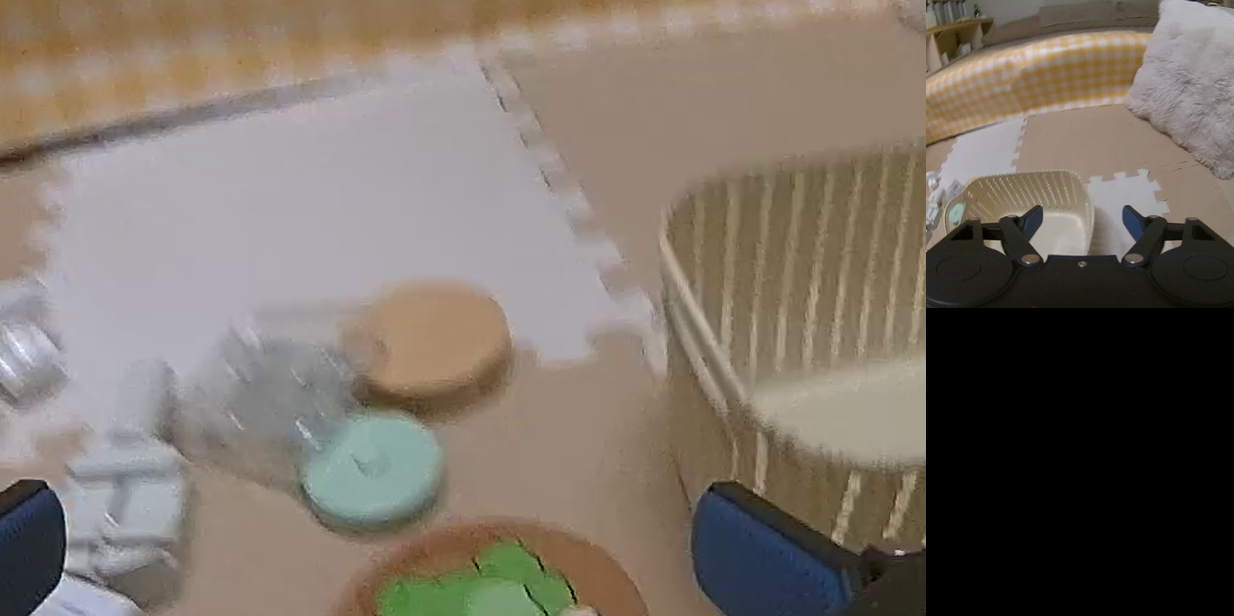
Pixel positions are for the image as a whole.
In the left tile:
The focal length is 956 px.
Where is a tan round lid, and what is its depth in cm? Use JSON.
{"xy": [434, 342], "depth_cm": 37.7}
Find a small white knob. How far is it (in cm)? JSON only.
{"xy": [13, 339], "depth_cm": 39.7}
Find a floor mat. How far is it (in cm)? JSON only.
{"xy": [281, 219], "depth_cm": 50.3}
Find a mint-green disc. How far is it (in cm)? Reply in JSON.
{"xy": [372, 470], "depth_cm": 33.0}
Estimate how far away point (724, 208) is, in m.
0.30
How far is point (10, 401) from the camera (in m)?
0.41
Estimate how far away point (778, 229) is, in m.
0.31
